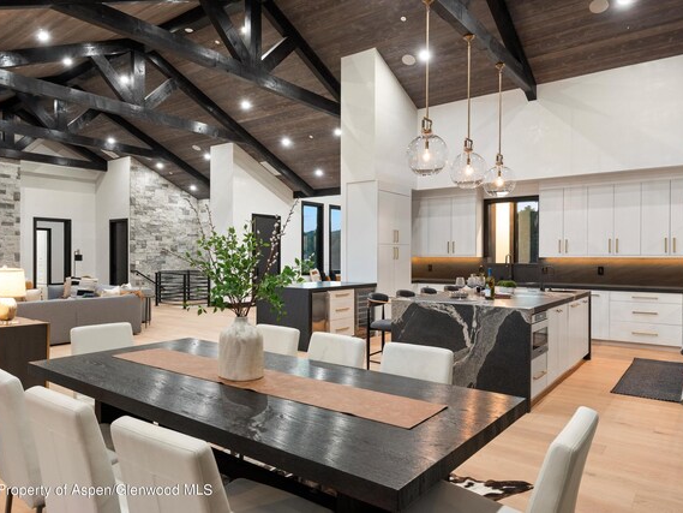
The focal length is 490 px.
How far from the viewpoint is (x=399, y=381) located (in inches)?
83.3

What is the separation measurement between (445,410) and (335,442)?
1.66ft

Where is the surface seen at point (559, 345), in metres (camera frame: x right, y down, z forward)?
(2.08, 0.85, 4.66)

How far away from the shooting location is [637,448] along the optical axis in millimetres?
3264

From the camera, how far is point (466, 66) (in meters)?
7.07

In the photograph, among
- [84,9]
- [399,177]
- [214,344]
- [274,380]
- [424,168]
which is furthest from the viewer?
[399,177]

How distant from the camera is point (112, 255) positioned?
13.2m

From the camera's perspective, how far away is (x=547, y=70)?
22.4 ft

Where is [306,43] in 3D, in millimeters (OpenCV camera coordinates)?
(-552, -3359, 7659)

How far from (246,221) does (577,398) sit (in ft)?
28.5

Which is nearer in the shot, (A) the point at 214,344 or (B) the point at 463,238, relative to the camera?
(A) the point at 214,344

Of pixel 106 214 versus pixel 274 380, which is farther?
pixel 106 214

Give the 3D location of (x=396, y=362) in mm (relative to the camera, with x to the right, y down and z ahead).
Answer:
(282, 540, 2486)

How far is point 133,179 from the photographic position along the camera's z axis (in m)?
12.6

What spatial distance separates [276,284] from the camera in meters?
2.02

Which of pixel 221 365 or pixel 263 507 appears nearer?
pixel 263 507

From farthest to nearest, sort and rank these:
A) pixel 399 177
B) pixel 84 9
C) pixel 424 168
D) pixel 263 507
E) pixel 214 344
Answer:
pixel 399 177 > pixel 84 9 > pixel 424 168 > pixel 214 344 > pixel 263 507

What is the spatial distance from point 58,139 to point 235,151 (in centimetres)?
376

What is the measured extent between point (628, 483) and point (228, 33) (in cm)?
671

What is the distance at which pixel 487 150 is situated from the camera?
7552 millimetres

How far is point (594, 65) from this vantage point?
659 cm

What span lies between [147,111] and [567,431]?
906 cm

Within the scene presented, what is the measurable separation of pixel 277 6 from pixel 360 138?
2228 mm
